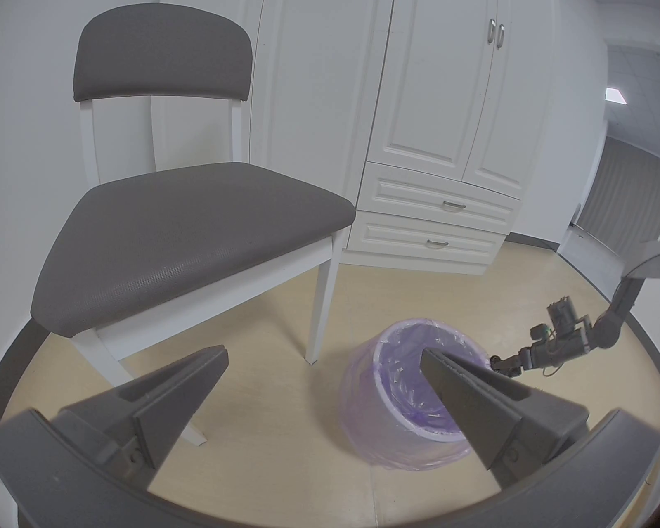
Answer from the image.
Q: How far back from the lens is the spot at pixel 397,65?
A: About 0.487 m
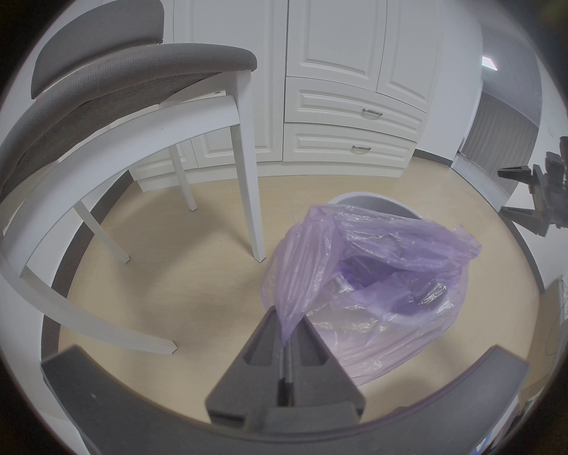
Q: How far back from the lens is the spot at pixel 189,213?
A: About 0.561 m
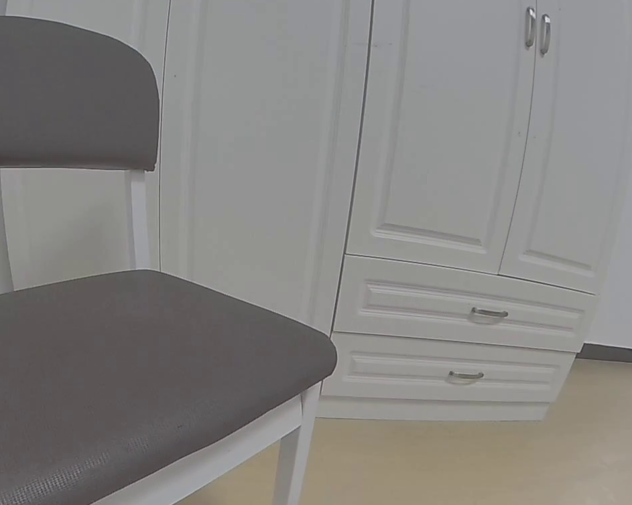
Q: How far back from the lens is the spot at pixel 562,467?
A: About 0.755 m
